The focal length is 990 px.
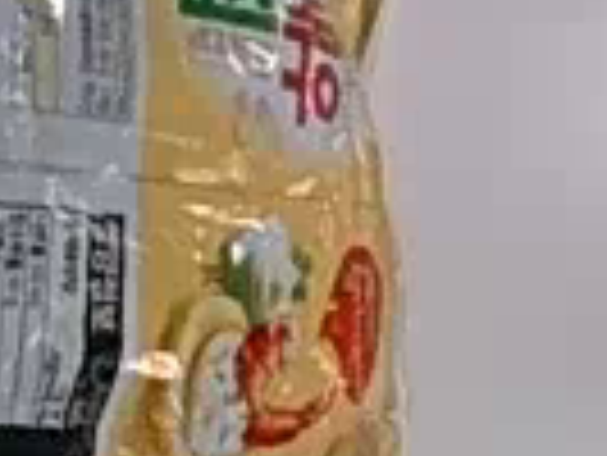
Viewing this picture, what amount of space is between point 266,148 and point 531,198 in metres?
0.23

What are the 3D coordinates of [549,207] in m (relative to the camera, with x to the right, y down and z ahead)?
(0.119, -0.010, 0.467)

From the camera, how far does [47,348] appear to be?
0.22 m

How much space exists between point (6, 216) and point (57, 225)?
11 mm

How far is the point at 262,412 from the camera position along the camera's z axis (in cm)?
25.7

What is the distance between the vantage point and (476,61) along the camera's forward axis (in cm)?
44.2

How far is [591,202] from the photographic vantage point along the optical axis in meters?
0.49

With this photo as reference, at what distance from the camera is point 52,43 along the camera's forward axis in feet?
0.73

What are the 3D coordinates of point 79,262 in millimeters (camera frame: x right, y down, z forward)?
(-46, 7, 221)

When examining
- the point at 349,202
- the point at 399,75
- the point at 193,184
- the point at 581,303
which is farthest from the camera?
the point at 581,303

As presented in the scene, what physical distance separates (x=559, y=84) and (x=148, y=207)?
309mm

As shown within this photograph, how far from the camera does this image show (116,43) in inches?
9.15

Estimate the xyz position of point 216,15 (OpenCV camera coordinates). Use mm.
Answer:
(-21, -53, 248)

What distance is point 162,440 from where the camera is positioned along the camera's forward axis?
0.24m

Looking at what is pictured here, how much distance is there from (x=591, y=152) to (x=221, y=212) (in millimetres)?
304

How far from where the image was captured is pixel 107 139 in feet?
0.74

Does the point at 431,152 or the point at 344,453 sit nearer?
the point at 344,453

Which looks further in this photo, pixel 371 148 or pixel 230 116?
pixel 371 148

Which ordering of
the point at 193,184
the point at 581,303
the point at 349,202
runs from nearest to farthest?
the point at 193,184
the point at 349,202
the point at 581,303

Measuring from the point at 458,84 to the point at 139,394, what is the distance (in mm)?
248

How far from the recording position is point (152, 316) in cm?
23.2

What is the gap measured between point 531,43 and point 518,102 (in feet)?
0.12
